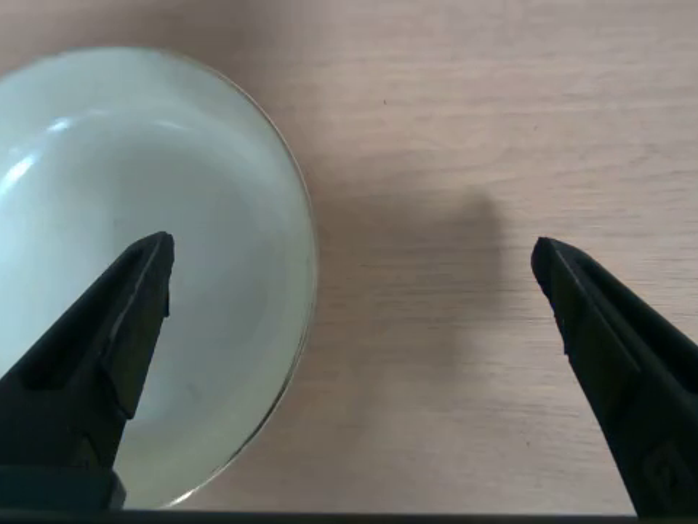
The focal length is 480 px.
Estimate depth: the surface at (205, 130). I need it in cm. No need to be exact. Around 15 centimetres.
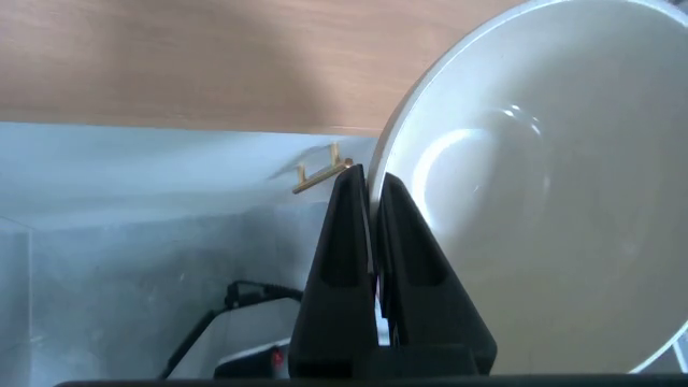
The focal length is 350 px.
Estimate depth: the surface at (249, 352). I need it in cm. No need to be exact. Around 69 centimetres.
